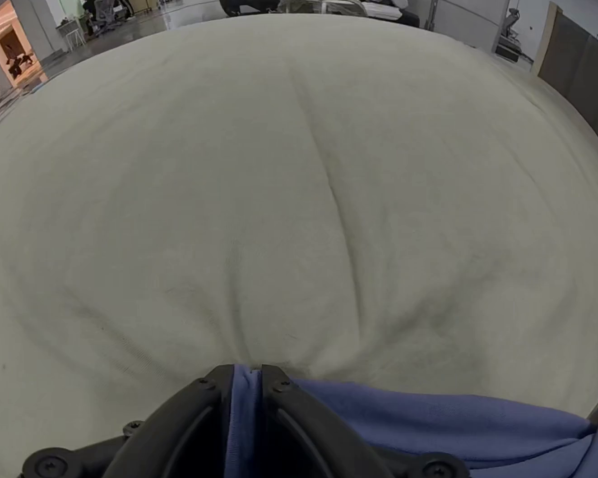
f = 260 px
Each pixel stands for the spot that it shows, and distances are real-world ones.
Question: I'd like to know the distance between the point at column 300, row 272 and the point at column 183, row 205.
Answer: 7.2 cm

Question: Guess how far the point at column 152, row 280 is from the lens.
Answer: 10.3 cm

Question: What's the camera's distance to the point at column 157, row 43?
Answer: 34.7 cm

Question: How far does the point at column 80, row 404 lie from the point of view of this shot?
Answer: 6.8 cm

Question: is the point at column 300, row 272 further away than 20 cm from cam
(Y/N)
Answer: N

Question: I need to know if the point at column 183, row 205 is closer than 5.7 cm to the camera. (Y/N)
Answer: N

